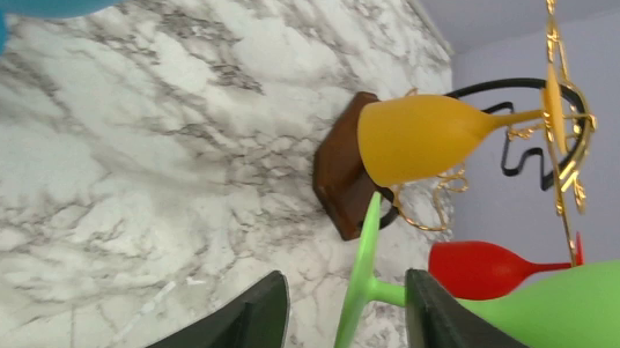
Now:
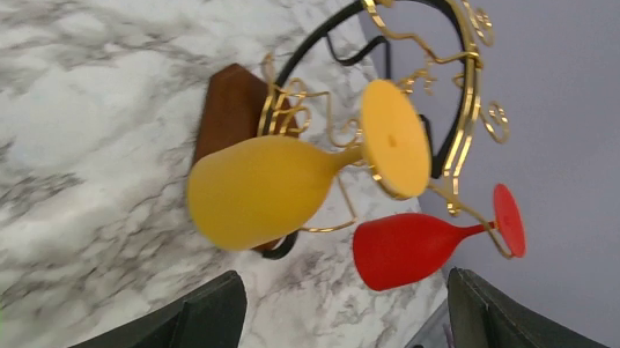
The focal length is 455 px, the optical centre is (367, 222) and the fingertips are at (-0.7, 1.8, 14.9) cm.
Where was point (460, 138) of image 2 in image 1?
[572, 166]
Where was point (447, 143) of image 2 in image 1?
[559, 168]
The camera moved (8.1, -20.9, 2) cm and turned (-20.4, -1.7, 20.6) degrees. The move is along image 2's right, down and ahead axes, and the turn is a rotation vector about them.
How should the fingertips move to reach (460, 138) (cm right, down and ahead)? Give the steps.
Match in image 1: (572, 166)
Lens distortion: small
With the camera's turn undone = (572, 166) rotated by (20.4, 1.7, -20.6) degrees = (550, -101)
Shift in y = -101 - 138 = -239 px
Pixels from centre = -101 - 222 = -323 px
Depth = (focal length · move down - pixels from centre · move ahead) / shift = (455 · (-20.9) - (-323) · 2) / (-239) = (-9509.5 - (-646)) / (-239) = -8863.5 / (-239) = 37.1 cm
Right of the camera = (x - centre x) · depth / focal length = (460 - 367) · 37.1 / 455 = 7.6 cm
Down from the camera = (y - centre y) · depth / focal length = (138 - 222) · 37.1 / 455 = -6.8 cm
From the fingertips = (right, down, depth) - fingertips = (7.6, -6.8, 37.1) - (-0.7, 1.8, 14.9) = (8.3, -8.6, 22.2) cm
Between the fingers? no
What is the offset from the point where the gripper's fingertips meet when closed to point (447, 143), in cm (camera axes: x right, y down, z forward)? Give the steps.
Match in image 1: (559, 168)
Lens distortion: small
With the camera's turn undone = (559, 168) rotated by (20.4, 1.7, -20.6) degrees = (536, -92)
Shift in y = -92 - 143 = -235 px
Pixels from centre = -92 - 222 = -314 px
Depth = (focal length · move down - pixels from centre · move ahead) / shift = (455 · (-20.9) - (-314) · 2) / (-235) = (-9509.5 - (-628)) / (-235) = -8881.5 / (-235) = 37.8 cm
Right of the camera = (x - centre x) · depth / focal length = (447 - 367) · 37.8 / 455 = 6.6 cm
Down from the camera = (y - centre y) · depth / focal length = (143 - 222) · 37.8 / 455 = -6.6 cm
From the fingertips = (right, down, depth) - fingertips = (6.6, -6.6, 37.8) - (-0.7, 1.8, 14.9) = (7.3, -8.4, 22.9) cm
Between the fingers? no
